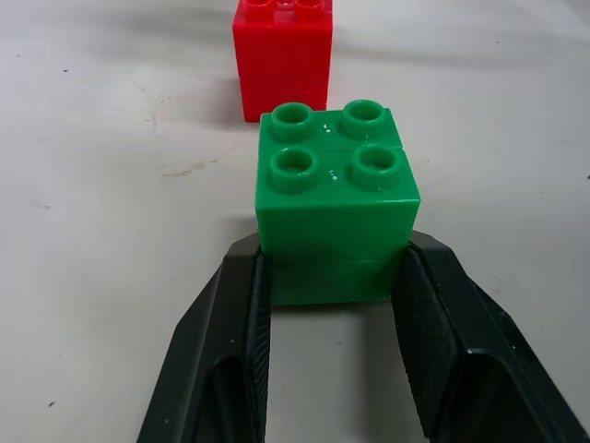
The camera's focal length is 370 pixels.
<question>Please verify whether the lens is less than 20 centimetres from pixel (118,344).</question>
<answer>Yes</answer>
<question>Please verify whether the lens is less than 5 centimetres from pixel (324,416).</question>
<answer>No</answer>
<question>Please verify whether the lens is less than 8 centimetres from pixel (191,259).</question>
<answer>No</answer>
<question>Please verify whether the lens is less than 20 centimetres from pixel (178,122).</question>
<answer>Yes</answer>
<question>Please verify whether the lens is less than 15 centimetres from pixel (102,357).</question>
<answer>Yes</answer>
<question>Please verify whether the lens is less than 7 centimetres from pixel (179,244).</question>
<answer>No</answer>
